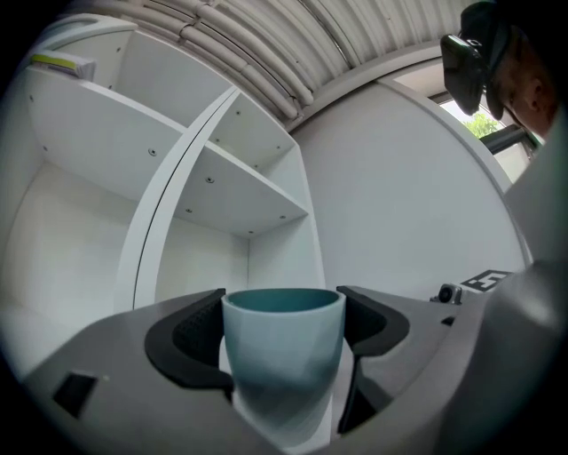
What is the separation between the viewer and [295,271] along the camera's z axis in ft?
0.973

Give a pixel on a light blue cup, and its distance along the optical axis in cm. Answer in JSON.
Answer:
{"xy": [281, 348], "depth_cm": 5.7}

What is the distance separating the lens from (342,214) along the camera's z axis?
0.614 meters

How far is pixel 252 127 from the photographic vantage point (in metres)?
0.374

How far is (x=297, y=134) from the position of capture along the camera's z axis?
107.4cm

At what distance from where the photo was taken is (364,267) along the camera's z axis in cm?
48.2

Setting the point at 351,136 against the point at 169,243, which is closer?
the point at 169,243

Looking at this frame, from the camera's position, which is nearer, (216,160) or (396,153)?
(216,160)

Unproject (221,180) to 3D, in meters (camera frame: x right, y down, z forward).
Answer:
(-0.103, -0.075, 0.202)

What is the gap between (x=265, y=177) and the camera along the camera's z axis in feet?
1.662

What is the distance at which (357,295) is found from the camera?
81 mm

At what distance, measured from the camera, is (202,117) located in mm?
151

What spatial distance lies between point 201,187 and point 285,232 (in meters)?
0.223

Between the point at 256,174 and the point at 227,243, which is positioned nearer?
the point at 256,174

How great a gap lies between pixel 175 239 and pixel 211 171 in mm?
210

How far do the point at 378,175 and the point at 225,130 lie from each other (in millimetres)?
665

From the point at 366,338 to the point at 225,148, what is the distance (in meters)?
0.576

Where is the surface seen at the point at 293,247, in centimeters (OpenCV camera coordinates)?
(2.2, 5.1, 32.1)
